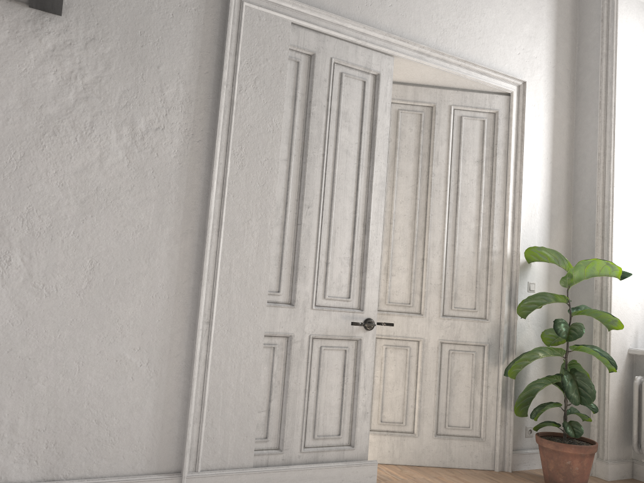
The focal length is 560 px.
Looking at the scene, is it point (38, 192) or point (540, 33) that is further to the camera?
point (540, 33)

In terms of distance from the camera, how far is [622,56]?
4.37 meters

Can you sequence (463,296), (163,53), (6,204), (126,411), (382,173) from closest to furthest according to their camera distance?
(6,204)
(126,411)
(163,53)
(382,173)
(463,296)

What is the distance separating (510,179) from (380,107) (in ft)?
3.96

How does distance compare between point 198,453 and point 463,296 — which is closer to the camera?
point 198,453

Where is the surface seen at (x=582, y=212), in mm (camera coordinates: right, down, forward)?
(2074, -272, 4447)

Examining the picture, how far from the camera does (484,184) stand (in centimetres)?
424

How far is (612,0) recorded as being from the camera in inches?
174

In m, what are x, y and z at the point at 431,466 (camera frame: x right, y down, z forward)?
(0.78, 1.58, 3.98)

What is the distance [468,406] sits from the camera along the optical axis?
406cm

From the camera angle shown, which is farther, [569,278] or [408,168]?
[408,168]

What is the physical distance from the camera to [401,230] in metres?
4.16

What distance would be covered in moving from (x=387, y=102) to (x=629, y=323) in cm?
248

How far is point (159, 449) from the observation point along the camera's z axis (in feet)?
9.68

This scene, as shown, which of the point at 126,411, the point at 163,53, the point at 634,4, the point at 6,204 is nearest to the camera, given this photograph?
the point at 6,204

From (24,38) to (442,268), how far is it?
2.98 m

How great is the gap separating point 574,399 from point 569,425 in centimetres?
22

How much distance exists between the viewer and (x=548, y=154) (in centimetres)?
444

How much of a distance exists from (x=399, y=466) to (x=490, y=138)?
252 centimetres

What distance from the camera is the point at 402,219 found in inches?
164

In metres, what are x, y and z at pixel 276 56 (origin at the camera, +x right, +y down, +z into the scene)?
(-0.28, -1.15, 3.40)

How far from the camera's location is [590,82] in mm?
4517

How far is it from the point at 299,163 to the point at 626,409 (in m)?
3.03
